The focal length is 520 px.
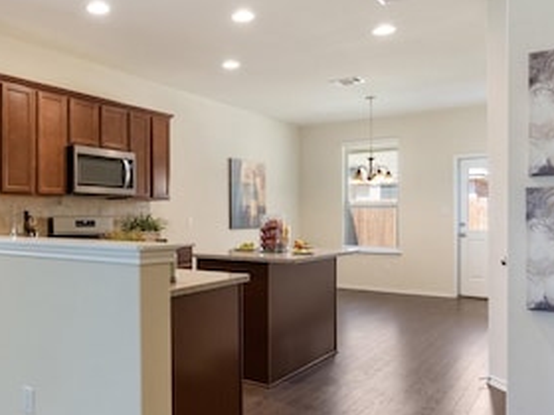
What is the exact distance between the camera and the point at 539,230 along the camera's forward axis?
284 centimetres

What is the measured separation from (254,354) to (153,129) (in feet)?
9.60

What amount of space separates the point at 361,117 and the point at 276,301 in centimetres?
544

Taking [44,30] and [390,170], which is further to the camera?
[390,170]

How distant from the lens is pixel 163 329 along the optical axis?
1952 mm

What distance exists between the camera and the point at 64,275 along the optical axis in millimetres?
2042

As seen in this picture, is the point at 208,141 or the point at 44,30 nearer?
the point at 44,30

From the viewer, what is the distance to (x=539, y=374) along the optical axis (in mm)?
2905

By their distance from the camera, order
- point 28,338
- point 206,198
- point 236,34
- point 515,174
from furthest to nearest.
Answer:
point 206,198 > point 236,34 > point 515,174 > point 28,338

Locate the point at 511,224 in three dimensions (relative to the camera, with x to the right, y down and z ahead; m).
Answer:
(1.13, 0.09, 2.95)

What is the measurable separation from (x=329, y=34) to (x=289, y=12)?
665mm

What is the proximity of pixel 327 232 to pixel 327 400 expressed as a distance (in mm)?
5653

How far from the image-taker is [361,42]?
16.1 feet

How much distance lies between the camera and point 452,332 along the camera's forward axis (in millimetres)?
5760

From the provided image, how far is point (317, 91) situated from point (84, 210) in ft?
11.0

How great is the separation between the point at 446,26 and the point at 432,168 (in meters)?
3.92

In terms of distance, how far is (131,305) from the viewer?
6.08ft

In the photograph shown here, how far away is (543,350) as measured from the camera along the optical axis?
2.89m

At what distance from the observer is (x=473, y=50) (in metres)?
5.39

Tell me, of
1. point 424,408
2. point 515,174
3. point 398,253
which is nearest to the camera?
point 515,174

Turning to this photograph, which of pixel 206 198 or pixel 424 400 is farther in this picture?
pixel 206 198

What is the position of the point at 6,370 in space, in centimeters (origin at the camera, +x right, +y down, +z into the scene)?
(-129, 78, 227)

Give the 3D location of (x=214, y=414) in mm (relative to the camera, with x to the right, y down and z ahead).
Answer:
(-307, 958, 2393)
